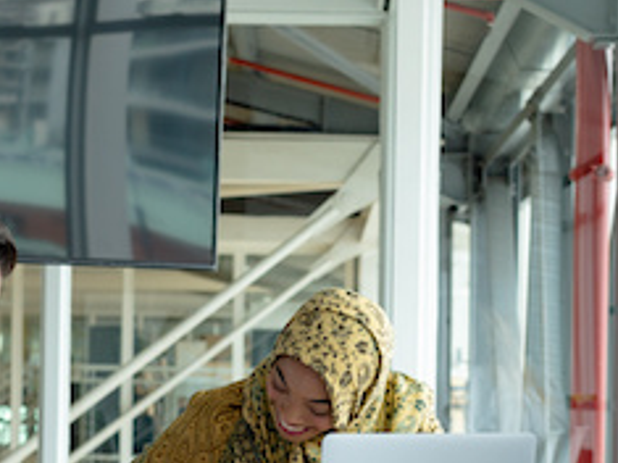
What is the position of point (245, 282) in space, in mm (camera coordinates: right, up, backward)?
(-187, -153, -4531)

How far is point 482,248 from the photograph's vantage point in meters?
4.18

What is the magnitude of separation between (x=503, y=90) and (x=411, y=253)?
0.51 meters

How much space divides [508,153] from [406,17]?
463 mm

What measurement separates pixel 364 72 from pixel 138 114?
2.97ft

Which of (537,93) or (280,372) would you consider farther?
(537,93)

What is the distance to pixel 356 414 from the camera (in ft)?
9.85

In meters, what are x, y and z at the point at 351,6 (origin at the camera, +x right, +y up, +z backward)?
(0.12, 0.65, -4.51)

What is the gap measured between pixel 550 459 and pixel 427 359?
1.41 ft

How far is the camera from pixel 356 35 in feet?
14.9

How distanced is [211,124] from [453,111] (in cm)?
73

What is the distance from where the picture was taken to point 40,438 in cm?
433

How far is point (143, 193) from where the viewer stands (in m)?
3.76

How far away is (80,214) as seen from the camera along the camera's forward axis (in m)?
3.72

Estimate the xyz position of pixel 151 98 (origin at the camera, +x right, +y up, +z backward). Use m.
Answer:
(-0.39, 0.32, -3.79)

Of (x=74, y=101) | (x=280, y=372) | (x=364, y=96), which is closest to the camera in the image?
(x=280, y=372)

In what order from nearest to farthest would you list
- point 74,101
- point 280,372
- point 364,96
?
point 280,372, point 74,101, point 364,96

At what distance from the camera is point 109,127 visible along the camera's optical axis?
3.77 metres

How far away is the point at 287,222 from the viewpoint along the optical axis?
14.9 ft

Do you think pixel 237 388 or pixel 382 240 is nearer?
pixel 237 388

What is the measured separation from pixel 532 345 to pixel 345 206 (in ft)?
2.29

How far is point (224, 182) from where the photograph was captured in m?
4.54

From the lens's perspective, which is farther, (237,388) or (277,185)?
(277,185)
